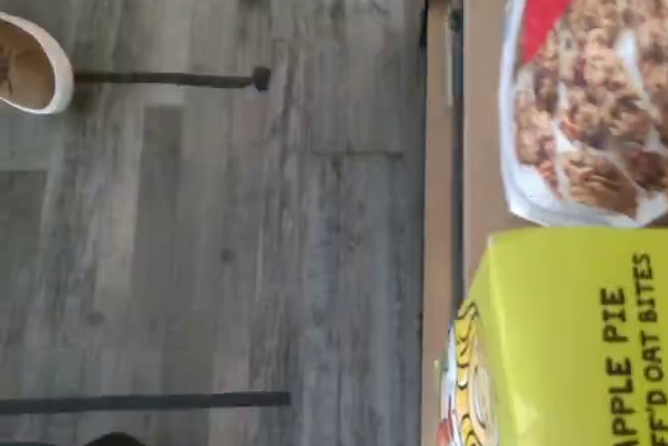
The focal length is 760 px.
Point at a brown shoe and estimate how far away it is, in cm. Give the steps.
Pixel: (34, 68)
Endpoints: (36, 26), (36, 112)
Size in pixels = 112 - 26 = 86 px
Actual size ≈ 11.4 cm
Depth = focal length · actual size / size in pixels = 760 · 11.4 / 86 = 100.7 cm
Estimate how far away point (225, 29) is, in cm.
114.6
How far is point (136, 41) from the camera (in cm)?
113.9
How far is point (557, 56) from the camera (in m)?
0.24
